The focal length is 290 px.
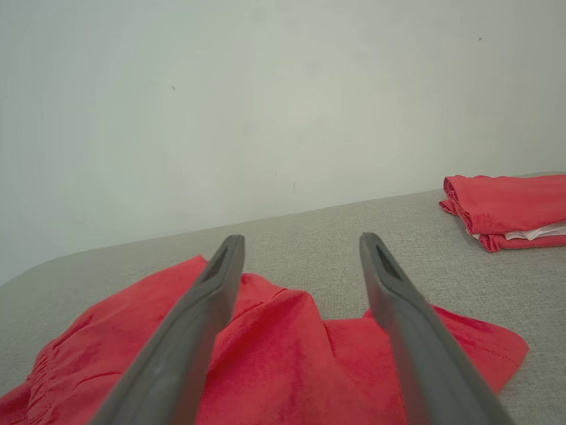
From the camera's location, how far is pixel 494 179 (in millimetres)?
347

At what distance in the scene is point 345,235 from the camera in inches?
14.21

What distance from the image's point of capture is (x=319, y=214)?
1.490 ft

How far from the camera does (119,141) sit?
2.260ft

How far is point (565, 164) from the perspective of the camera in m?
0.519

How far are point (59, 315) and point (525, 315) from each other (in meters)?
0.465

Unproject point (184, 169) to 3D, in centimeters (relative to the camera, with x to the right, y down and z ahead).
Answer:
(-22.0, -9.6, 68.4)

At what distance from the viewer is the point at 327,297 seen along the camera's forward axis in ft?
0.862

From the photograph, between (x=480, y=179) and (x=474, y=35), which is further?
(x=474, y=35)

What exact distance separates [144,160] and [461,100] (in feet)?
2.218

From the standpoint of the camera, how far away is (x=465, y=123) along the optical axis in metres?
0.535

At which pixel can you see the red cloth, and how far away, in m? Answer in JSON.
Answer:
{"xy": [288, 354], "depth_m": 0.189}

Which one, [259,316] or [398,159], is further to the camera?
[398,159]

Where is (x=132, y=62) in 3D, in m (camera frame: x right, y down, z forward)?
(-0.298, -0.297, 0.621)

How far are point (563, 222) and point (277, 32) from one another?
0.530 m

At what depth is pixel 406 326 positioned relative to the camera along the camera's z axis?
67 mm

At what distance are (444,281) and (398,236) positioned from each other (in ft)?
0.304

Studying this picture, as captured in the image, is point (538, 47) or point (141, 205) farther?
point (141, 205)
